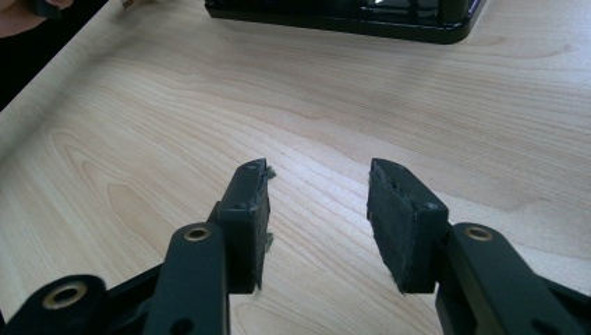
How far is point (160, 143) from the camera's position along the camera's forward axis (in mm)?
268

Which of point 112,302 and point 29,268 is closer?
point 112,302

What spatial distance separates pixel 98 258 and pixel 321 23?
0.852ft

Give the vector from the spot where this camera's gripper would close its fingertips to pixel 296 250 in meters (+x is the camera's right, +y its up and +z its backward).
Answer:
(-0.008, -0.042, -0.064)

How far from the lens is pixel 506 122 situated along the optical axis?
16.6 centimetres

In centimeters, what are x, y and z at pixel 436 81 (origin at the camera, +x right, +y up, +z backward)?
(9.2, 5.5, -19.4)

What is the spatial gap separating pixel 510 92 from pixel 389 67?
75 millimetres

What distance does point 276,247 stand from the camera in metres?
0.182

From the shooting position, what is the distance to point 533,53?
17.9cm

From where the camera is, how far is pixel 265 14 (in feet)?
0.934

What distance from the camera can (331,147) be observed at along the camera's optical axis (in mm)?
201

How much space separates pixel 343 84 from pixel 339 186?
0.266ft

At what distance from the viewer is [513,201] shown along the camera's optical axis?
5.79 inches

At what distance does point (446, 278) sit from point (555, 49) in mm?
184

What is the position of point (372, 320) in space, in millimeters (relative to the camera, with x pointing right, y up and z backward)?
(38, -74, -146)

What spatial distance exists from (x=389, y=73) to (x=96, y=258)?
0.850ft

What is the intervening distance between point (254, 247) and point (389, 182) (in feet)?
0.135

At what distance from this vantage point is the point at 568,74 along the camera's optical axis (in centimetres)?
16.6

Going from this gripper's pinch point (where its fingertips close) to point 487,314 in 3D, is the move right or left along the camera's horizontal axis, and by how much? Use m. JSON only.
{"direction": "right", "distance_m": 0.023}

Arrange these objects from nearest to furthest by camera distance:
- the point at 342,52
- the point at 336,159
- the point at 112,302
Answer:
1. the point at 112,302
2. the point at 336,159
3. the point at 342,52

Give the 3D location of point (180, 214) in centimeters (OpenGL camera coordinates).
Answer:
(-8.4, -3.5, -22.2)

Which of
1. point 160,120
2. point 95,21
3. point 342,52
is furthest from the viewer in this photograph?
point 95,21

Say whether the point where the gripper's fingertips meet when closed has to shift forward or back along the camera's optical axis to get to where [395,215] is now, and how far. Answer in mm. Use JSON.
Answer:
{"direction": "back", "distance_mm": 31}

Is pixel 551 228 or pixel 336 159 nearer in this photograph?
pixel 551 228

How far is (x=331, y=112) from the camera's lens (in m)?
0.214

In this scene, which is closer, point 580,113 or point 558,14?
point 580,113

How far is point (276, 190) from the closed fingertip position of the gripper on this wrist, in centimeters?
9.1
